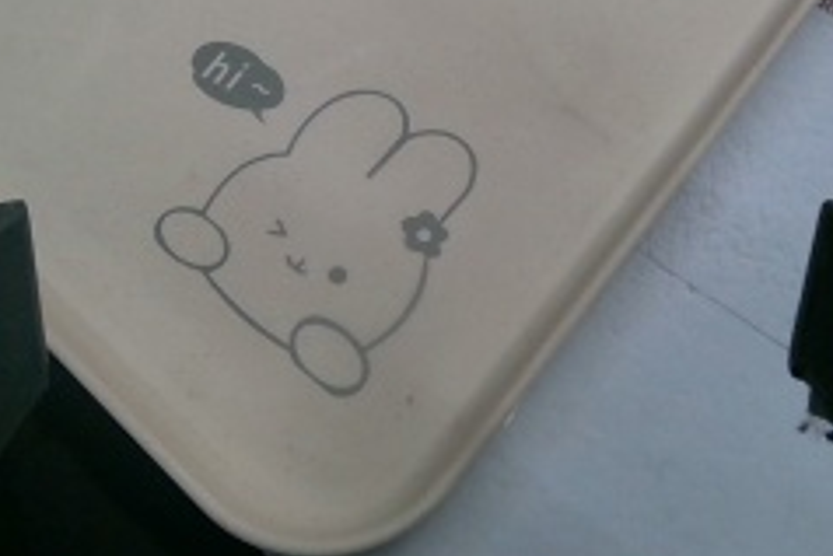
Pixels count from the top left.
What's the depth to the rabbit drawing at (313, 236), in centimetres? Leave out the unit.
19.2
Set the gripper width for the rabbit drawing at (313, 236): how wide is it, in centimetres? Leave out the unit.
6.6
